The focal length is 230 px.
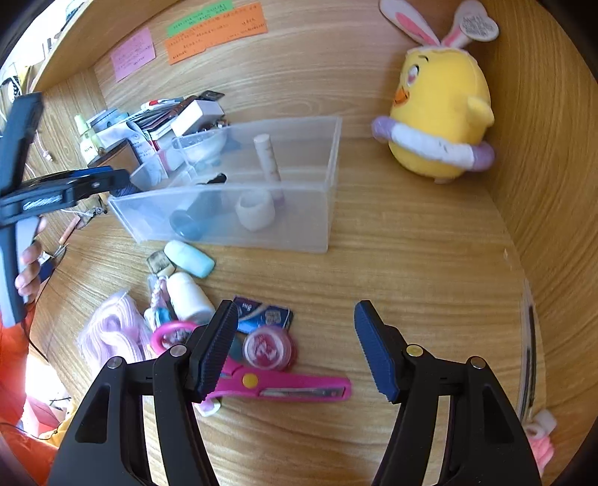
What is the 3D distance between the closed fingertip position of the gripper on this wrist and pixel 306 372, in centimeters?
4.6

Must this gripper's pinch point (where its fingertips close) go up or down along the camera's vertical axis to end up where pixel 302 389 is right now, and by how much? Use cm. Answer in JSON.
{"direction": "down", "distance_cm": 4.7}

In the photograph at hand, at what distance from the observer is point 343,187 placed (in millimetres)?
265

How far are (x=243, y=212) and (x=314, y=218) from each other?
5.7 cm

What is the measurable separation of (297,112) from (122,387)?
1.359ft

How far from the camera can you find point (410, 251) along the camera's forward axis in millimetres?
187

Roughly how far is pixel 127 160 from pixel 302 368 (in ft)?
1.322

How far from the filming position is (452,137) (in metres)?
0.171

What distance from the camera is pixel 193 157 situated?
1.081 feet

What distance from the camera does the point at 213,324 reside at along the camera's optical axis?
89 millimetres

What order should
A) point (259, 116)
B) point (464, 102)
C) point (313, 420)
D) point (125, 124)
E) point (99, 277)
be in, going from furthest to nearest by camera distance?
point (259, 116) → point (125, 124) → point (99, 277) → point (464, 102) → point (313, 420)

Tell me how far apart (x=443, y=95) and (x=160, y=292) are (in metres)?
0.320

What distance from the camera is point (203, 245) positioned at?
0.234 metres

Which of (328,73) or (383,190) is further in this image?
(328,73)

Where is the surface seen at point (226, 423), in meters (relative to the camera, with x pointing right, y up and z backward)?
(-0.045, -0.115, -0.115)

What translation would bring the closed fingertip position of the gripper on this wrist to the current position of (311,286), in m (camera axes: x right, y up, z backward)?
(0.013, 0.006, -0.052)

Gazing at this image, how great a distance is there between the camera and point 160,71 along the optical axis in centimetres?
30.6

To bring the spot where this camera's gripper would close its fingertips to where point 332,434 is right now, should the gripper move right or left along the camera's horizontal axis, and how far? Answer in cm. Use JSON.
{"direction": "right", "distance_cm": 2.2}

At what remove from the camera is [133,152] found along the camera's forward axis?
0.337m

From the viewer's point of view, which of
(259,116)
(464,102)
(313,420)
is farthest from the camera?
(259,116)

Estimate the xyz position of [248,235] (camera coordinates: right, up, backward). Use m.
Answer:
(-0.042, 0.011, -0.206)

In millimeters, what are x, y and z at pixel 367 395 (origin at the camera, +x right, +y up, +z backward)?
(45, -92, -118)

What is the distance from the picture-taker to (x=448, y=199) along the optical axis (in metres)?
0.224

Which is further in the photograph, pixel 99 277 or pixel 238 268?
pixel 99 277

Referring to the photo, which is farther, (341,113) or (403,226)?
(341,113)

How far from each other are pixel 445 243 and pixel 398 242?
48mm
